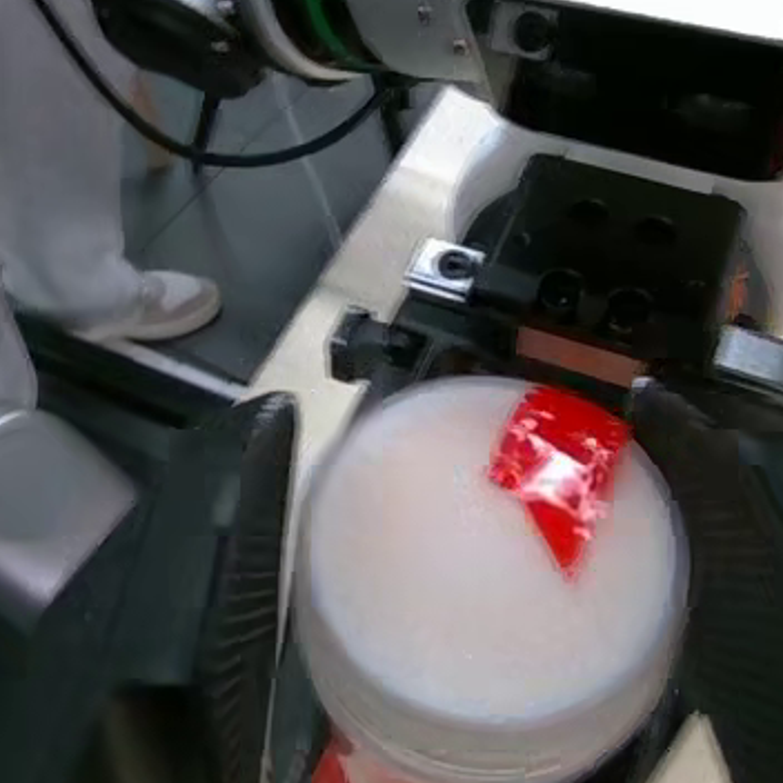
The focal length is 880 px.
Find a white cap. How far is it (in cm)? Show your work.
Location: (488, 670)
Endpoints: (299, 564), (684, 610)
Size in the image = sqrt((684 - 299)^2 + (610 - 564)^2) = 388 px
Actual size ≈ 3.9 cm
Depth = focal length * actual size / size in the image = 880 * 3.9 / 388 = 8.8 cm
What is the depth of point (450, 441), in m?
0.097
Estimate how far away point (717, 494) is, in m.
0.079
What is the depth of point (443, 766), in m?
0.084
